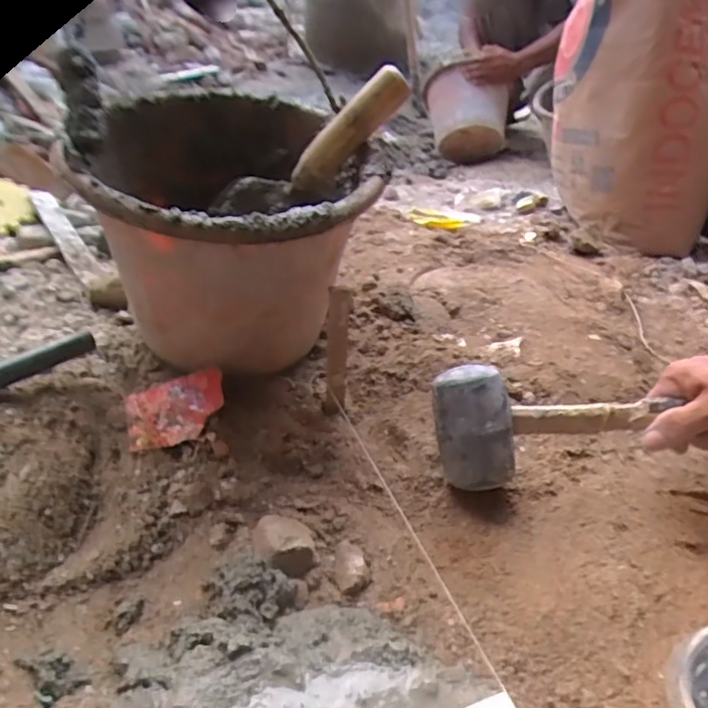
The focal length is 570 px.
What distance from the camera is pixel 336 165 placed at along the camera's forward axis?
0.533 meters

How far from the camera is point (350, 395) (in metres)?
0.546

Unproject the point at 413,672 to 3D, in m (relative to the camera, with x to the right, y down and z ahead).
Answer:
(0.033, 0.173, 0.311)

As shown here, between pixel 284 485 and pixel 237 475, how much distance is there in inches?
1.47

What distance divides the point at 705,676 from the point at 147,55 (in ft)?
8.638

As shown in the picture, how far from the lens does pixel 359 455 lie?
48.4 cm

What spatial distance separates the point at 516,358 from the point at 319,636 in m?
0.344

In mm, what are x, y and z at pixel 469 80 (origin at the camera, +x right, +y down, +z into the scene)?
(317, -752, 1572)

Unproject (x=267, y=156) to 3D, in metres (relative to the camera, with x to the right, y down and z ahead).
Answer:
(-0.093, -0.212, 0.613)

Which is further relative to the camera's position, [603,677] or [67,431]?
[67,431]

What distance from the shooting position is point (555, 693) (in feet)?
1.140

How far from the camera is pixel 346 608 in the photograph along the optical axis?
37.0 centimetres

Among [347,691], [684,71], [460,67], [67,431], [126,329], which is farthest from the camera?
[460,67]

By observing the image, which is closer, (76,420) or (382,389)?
(76,420)

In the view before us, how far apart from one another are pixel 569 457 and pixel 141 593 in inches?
14.06

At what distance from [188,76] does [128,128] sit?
2177 millimetres

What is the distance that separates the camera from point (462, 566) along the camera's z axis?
41.2 cm

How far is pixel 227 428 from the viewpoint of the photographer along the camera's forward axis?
48.5 centimetres

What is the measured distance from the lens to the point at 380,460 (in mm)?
488

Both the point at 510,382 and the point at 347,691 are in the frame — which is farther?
the point at 510,382

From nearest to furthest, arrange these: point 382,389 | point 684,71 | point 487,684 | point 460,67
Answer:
1. point 487,684
2. point 382,389
3. point 684,71
4. point 460,67

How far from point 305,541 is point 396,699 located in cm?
12.2

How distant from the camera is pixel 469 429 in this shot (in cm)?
43.0
